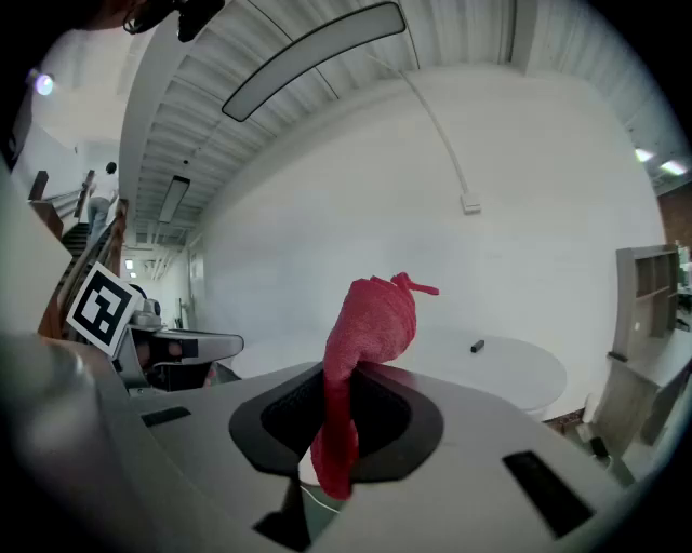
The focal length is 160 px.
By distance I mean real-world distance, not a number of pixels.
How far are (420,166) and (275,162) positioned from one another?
123.3cm

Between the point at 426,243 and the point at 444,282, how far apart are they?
0.20 meters

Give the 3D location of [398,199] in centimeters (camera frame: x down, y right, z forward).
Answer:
(-41.1, 27.5, 77.9)

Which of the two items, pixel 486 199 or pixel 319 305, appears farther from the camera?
pixel 319 305

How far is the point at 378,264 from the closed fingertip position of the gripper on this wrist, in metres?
0.77

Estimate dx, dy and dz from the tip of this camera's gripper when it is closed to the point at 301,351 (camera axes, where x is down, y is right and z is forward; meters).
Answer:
(0.279, -0.193, 0.579)

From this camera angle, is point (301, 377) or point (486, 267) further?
point (486, 267)

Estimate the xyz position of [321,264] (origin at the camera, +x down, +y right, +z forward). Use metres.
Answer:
(-0.087, -0.148, 1.000)

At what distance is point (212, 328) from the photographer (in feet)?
6.13

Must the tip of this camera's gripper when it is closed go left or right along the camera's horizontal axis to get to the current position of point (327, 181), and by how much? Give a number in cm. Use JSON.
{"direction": "left", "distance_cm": 11.4}

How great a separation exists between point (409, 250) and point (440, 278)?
201 mm

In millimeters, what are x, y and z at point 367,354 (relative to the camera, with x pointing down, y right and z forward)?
(50, 14, 99)

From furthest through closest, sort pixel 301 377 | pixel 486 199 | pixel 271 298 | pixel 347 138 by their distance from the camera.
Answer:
1. pixel 271 298
2. pixel 347 138
3. pixel 486 199
4. pixel 301 377

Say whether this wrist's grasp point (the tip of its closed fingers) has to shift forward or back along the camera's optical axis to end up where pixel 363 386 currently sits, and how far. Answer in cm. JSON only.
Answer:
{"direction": "back", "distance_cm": 2.5}

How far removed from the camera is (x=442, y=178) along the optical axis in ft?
2.19

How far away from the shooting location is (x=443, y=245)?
2.261ft

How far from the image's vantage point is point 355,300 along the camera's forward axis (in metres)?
0.11

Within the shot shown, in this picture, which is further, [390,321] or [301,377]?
[390,321]

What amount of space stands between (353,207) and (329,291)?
51.2 centimetres

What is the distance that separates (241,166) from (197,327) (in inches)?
108.06

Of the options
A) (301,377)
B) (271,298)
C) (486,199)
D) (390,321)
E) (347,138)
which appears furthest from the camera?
(271,298)

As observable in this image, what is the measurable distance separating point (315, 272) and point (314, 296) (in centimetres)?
15.3

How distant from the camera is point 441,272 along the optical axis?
695 millimetres

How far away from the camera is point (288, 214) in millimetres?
1130

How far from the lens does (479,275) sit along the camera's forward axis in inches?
24.16

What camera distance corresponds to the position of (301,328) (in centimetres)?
108.1

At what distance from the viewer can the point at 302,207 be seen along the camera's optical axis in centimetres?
106.8
